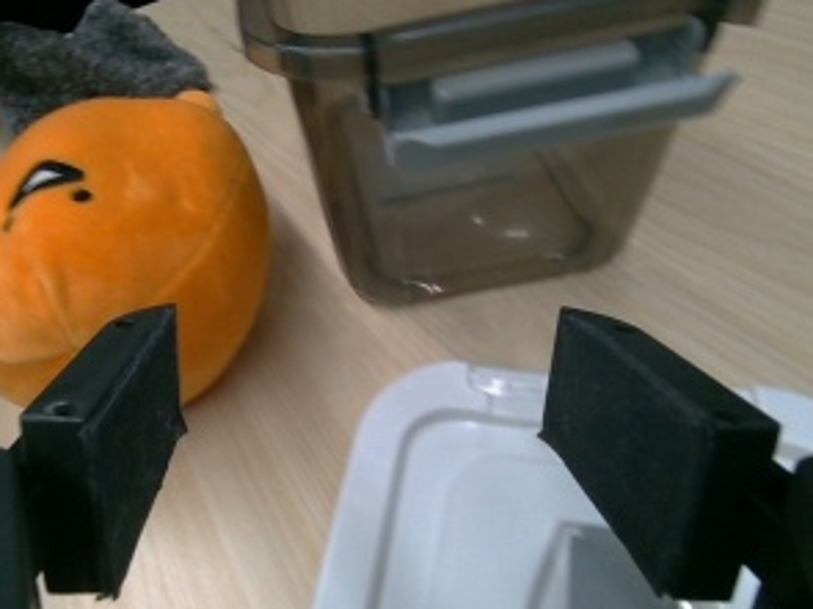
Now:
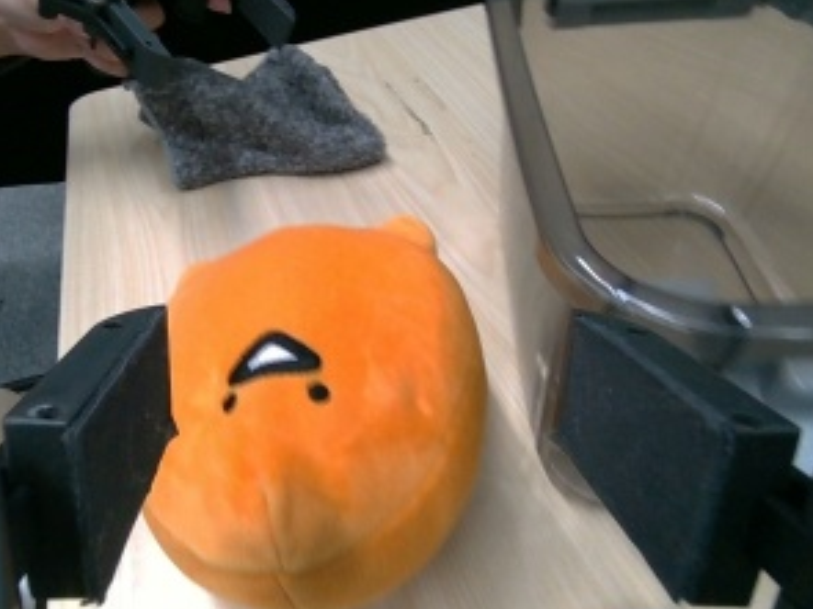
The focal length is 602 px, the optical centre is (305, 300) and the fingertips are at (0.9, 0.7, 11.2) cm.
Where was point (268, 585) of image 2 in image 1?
[63, 363]
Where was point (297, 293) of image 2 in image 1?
[66, 132]
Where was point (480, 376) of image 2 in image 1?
[251, 188]
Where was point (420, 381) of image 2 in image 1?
[182, 186]
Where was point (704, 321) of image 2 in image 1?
[349, 47]
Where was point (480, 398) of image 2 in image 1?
[253, 206]
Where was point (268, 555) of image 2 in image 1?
[55, 334]
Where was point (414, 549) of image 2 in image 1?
[196, 318]
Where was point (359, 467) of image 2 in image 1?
[123, 246]
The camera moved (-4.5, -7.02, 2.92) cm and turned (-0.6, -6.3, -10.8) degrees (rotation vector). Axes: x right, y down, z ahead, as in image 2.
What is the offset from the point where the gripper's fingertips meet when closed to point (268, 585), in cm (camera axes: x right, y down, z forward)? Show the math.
Same point in image 1: (63, 363)
Lens distortion: small
With the camera's turn undone = (63, 363) rotated by (0.6, 6.3, 10.8) degrees = (130, 316)
Parallax in y = 316 - 585 = -269 px
Pixels from centre = 316 - 300 = 16 px
Depth = (focal length × move down - pixels from centre × move ahead) / parallax = (602 × (-7.02) - 16 × 2.92) / (-269) = (-4226.04 - 46.72) / (-269) = -4272.76 / (-269) = 15.9 cm
Right of the camera = (x - centre x) × depth / focal length = (268 - 305) × 15.9 / 602 = -1.0 cm
Down from the camera = (y - centre y) × depth / focal length = (585 - 300) × 15.9 / 602 = 7.5 cm
From the fingertips = (right, down, depth) - fingertips = (-1.0, 7.5, 15.9) - (0.9, 0.7, 11.2) = (-1.9, 6.8, 4.7) cm
Would closing now pinch that exact spot? no
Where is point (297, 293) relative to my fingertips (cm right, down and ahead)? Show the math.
Same point in image 1: (66, 132)
Lens distortion: small
With the camera's turn undone = (66, 132) rotated by (0.6, 6.3, 10.8) degrees = (173, 96)
Parallax in y = 96 - 293 = -197 px
Pixels from centre = 96 - 300 = -204 px
Depth = (focal length × move down - pixels from centre × move ahead) / parallax = (602 × (-7.02) - (-204) × 2.92) / (-197) = (-4226.04 - (-595.68)) / (-197) = -3630.36 / (-197) = 18.4 cm
Right of the camera = (x - centre x) × depth / focal length = (297 - 305) × 18.4 / 602 = -0.2 cm
Down from the camera = (y - centre y) × depth / focal length = (293 - 300) × 18.4 / 602 = -0.2 cm
From the fingertips = (right, down, depth) - fingertips = (-0.2, -0.2, 18.4) - (0.9, 0.7, 11.2) = (-1.1, -0.9, 7.2) cm
Would closing now pinch that exact spot? no
